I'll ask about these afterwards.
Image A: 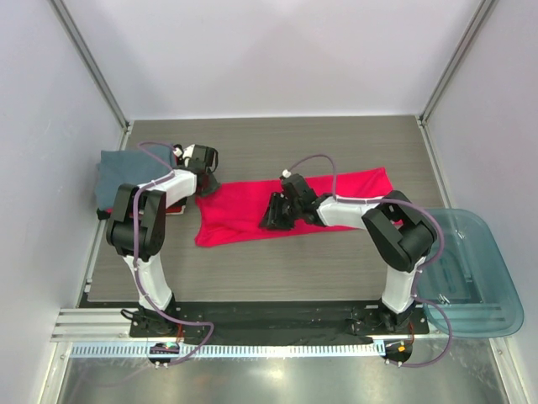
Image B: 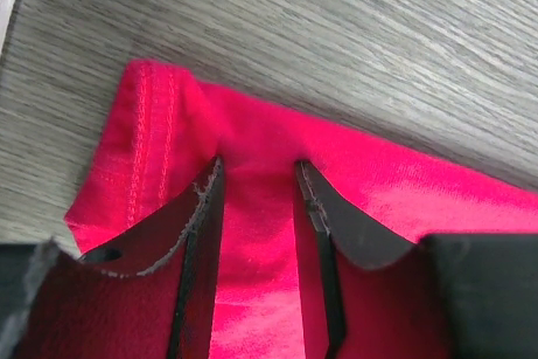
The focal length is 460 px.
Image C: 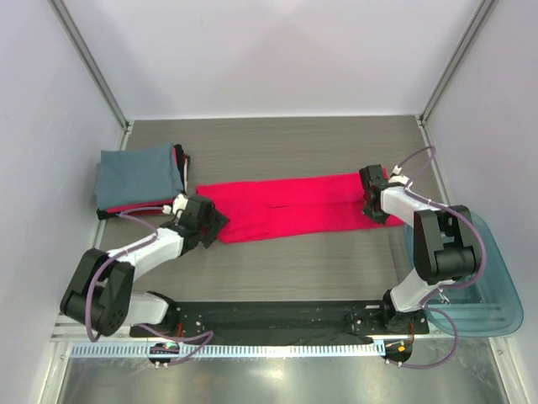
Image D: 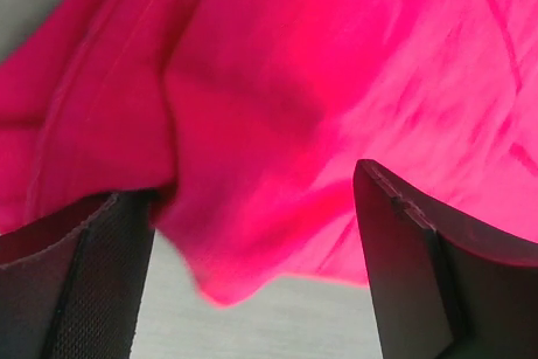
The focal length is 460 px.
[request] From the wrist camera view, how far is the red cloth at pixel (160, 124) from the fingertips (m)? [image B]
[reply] It's 0.035 m.
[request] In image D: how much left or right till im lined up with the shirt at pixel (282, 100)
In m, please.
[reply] Looks like 0.007 m to the right.
